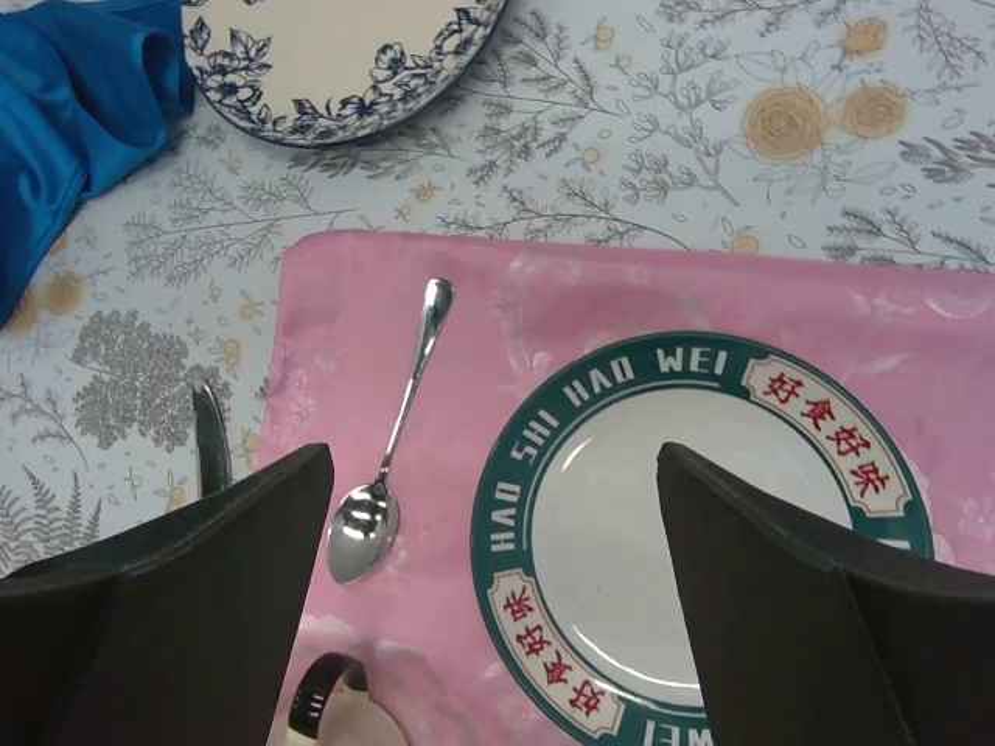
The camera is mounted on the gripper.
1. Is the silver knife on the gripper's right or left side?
Left.
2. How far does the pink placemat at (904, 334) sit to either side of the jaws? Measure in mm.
Right 184 millimetres.
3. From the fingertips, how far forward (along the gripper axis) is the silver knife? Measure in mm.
135 millimetres.
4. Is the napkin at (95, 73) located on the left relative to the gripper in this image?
Yes.
